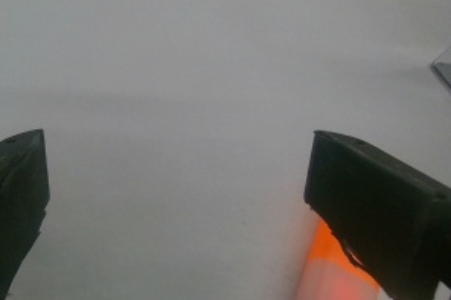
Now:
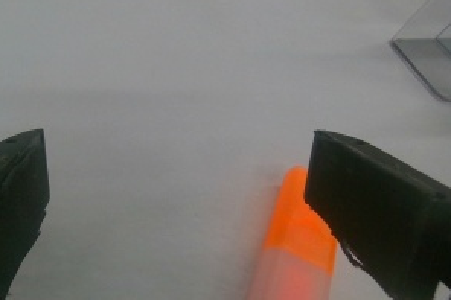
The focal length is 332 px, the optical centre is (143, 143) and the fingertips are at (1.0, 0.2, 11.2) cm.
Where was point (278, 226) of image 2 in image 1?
[322, 238]
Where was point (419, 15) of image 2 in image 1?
out of view
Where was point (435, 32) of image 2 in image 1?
out of view
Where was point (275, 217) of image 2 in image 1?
[318, 229]
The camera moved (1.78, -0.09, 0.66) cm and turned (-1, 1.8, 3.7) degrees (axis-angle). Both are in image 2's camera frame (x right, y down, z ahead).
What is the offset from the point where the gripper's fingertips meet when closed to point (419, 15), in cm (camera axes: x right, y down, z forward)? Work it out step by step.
Same point in image 1: out of view, so can't triangulate
Estimated depth: about 21.4 cm
Right of the camera: about 18.0 cm
Down from the camera: about -8.3 cm
Offset = (right, down, depth) - fingertips = (18.0, -8.3, 21.4) - (1.0, 0.2, 11.2) = (17.0, -8.5, 10.2) cm
Between the fingers? no
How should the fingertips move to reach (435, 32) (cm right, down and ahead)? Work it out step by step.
Same point in image 1: out of view, so can't triangulate
Estimated depth: about 21.1 cm
Right of the camera = (x - centre x) * depth / focal length = (435 - 143) * 21.1 / 332 = 18.6 cm
Down from the camera = (y - centre y) * depth / focal length = (32 - 143) * 21.1 / 332 = -7.1 cm
Offset = (right, down, depth) - fingertips = (18.6, -7.1, 21.1) - (1.0, 0.2, 11.2) = (17.6, -7.3, 9.9) cm
Between the fingers? no
